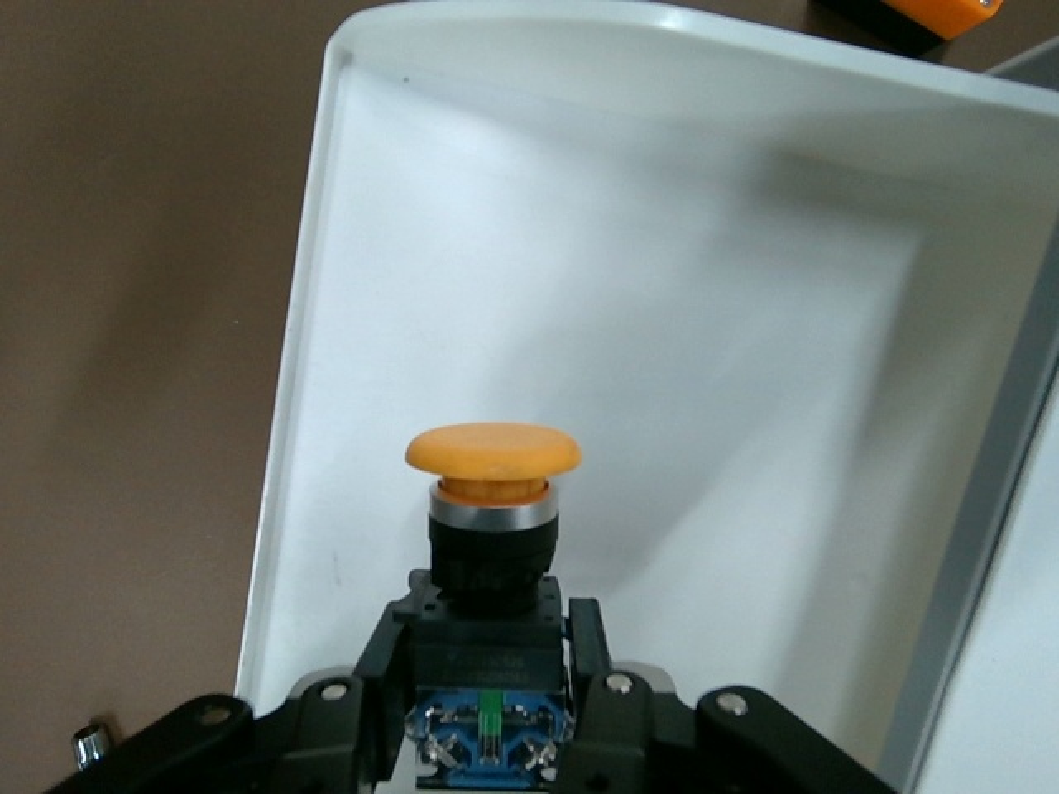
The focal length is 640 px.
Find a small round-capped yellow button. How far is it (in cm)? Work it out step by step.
Pixel: (487, 462)
Edge pixels: (409, 463), (578, 463)
Size in the image = 578 - 409 = 169 px
Physical size ~ 3.7 cm
Distance = focal length * physical size / size in the image = 640 * 3.7 / 169 = 14.0 cm
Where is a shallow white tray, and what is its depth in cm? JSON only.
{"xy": [733, 252], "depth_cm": 18.6}
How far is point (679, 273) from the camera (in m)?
0.19
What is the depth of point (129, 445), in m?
0.42
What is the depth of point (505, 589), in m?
0.14
